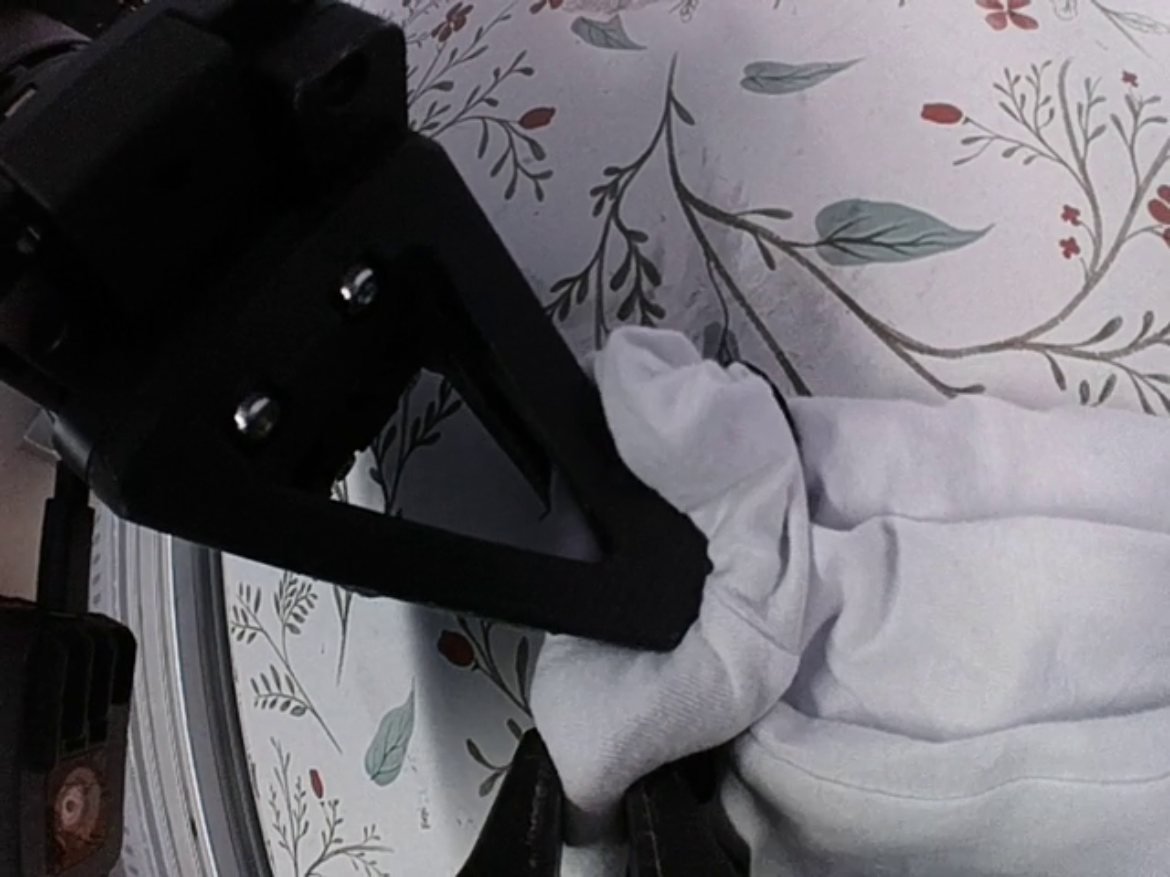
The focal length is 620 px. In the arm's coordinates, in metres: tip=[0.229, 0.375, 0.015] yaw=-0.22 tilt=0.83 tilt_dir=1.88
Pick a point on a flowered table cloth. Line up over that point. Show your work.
Flowered table cloth: at (871, 196)
Going straight down, the gripper lands at: (596, 752)
Gap right in the picture ≈ 0.055 m
Gap up in the picture ≈ 0.094 m
Picture right, in the arm's axes = (cos(yaw), sin(yaw)) = (cos(-0.22), sin(-0.22)) = (0.976, -0.218)
Picture up, in the arm's axes = (-sin(yaw), cos(yaw)) = (0.218, 0.976)
Move = gap right × picture right + gap up × picture up = 0.055 × (0.976, -0.218) + 0.094 × (0.218, 0.976) = (0.074, 0.080) m
New position = tip + move = (0.229, 0.375) + (0.074, 0.080) = (0.303, 0.455) m
Length of the move = √(0.074² + 0.080²) = 0.109 m
Lined up before moving (within 0.02 m)? 0.109 ≥ 0.02, so no
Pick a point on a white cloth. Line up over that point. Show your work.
White cloth: at (924, 649)
Going straight down, the gripper lands at: (596, 752)
Gap right in the picture ≈ 0.052 m
Gap up in the picture ≈ 0.016 m
Picture right, in the arm's axes = (cos(yaw), sin(yaw)) = (cos(-0.22), sin(-0.22)) = (0.976, -0.218)
Picture up, in the arm's axes = (-sin(yaw), cos(yaw)) = (0.218, 0.976)
Move = gap right × picture right + gap up × picture up = 0.052 × (0.976, -0.218) + 0.016 × (0.218, 0.976) = (0.054, 0.004) m
New position = tip + move = (0.229, 0.375) + (0.054, 0.004) = (0.283, 0.379) m
Length of the move = √(0.054² + 0.004²) = 0.054 m
Lined up before moving (within 0.02 m)? 0.054 ≥ 0.02, so no
